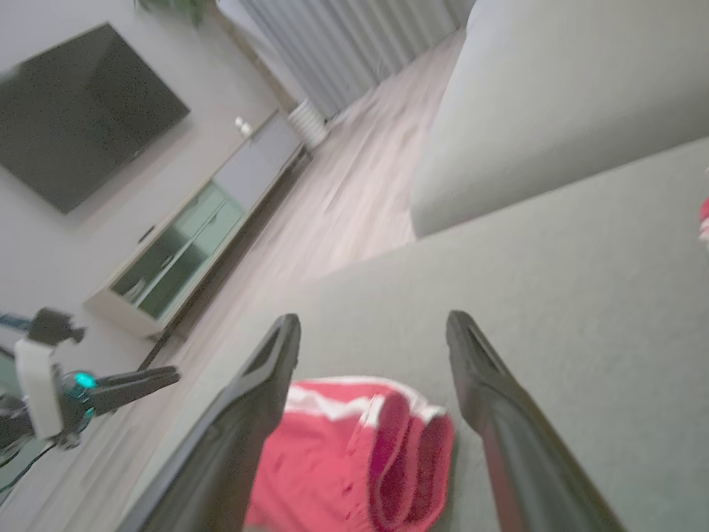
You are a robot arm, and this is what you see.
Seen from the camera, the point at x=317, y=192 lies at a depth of 2.49 meters.
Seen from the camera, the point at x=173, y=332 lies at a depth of 2.29 meters.
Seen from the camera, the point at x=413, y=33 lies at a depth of 3.42 meters.
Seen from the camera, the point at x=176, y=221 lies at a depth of 2.27 meters.
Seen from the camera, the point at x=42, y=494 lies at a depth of 2.00 meters.
